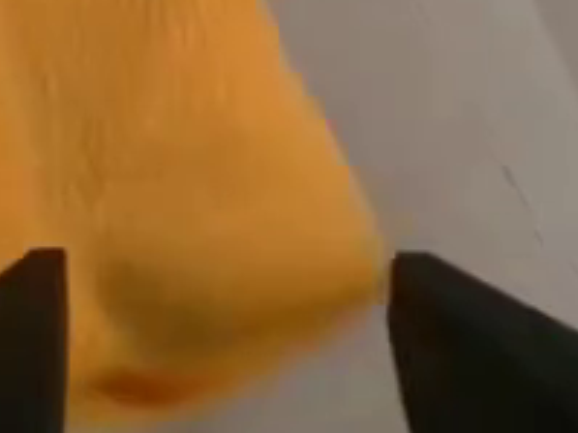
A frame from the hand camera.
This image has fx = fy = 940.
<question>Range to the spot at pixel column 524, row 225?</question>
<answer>Depth: 17.6 centimeters.</answer>
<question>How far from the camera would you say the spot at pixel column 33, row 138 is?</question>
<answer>Roughly 13.7 centimeters.</answer>
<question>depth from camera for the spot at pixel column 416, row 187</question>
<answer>17.2 centimeters, roughly.</answer>
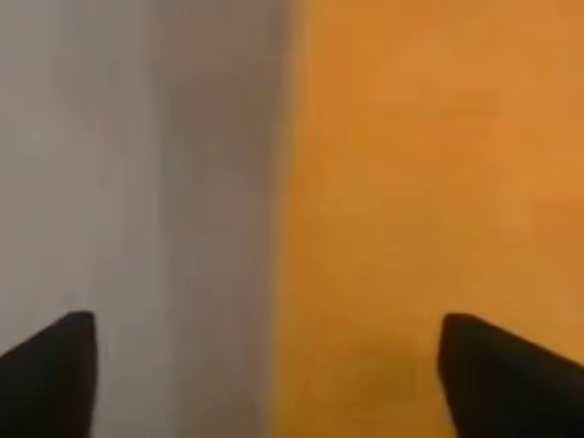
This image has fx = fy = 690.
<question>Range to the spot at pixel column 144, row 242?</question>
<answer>Depth: 15.6 centimeters.</answer>
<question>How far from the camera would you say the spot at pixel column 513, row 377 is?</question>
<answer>Roughly 8.8 centimeters.</answer>
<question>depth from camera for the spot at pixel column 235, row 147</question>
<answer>16.2 centimeters, roughly.</answer>
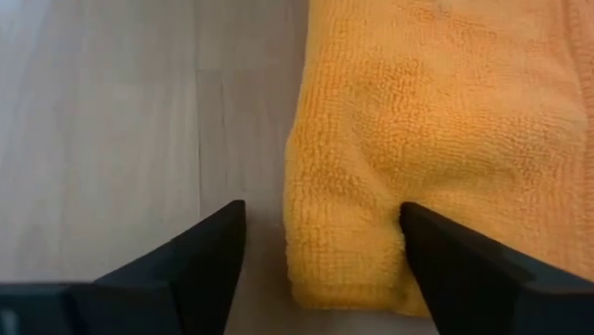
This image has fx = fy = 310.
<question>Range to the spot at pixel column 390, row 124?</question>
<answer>Depth: 11.3 centimeters.</answer>
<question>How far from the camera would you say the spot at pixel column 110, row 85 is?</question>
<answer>Roughly 11.5 centimeters.</answer>
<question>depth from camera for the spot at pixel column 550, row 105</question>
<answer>12.3 centimeters, roughly.</answer>
